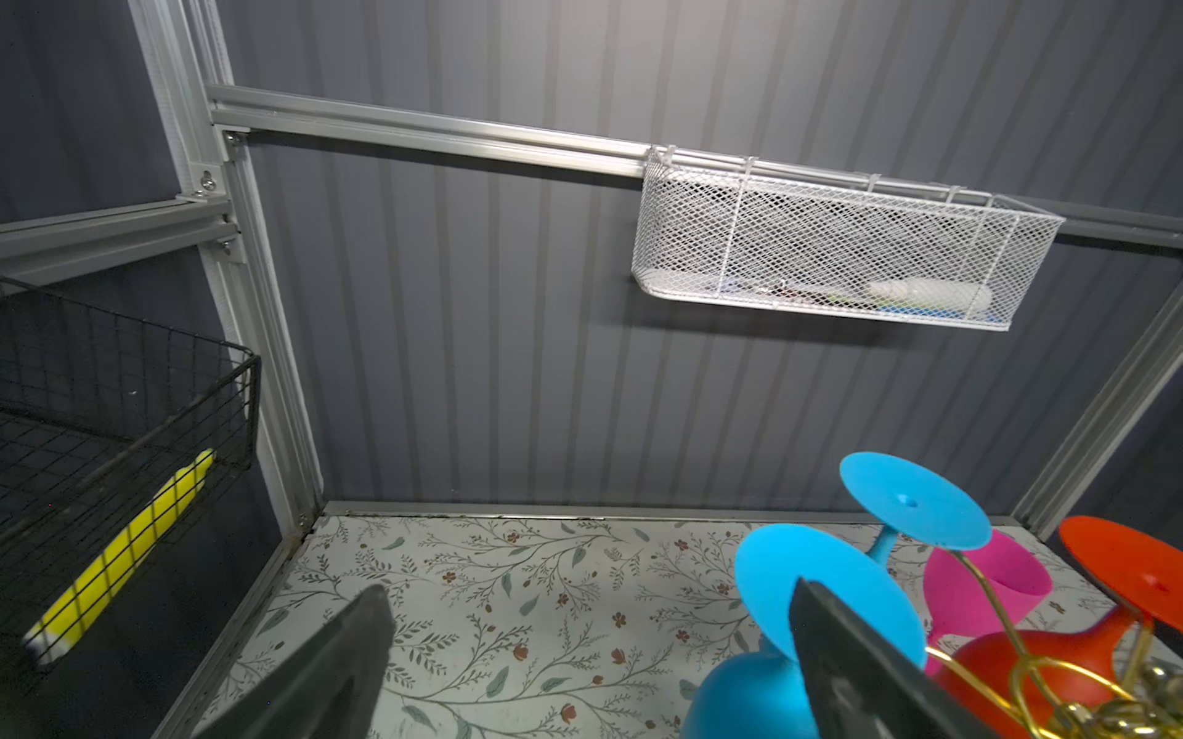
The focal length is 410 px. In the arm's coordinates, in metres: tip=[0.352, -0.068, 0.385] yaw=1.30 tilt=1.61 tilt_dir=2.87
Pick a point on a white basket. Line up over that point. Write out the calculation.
White basket: pixel (749, 237)
Where the gripper would land: below the picture
Gap right in the picture ≈ 0.147 m
Gap up in the picture ≈ 0.326 m
Picture right, in the arm's axes = (cos(yaw), sin(yaw)) = (cos(1.30), sin(1.30)) = (0.267, 0.964)
Picture up, in the arm's axes = (-sin(yaw), cos(yaw)) = (-0.964, 0.267)
Move = gap right × picture right + gap up × picture up = 0.147 × (0.267, 0.964) + 0.326 × (-0.964, 0.267) = (-0.275, 0.229) m
Goal = tip + move = (0.352, -0.068) + (-0.275, 0.229) = (0.077, 0.161) m
Distance to move = √((-0.275)² + 0.229²) = 0.358 m
Already lined up (within 0.02 m)? 0.358 ≥ 0.02, so no
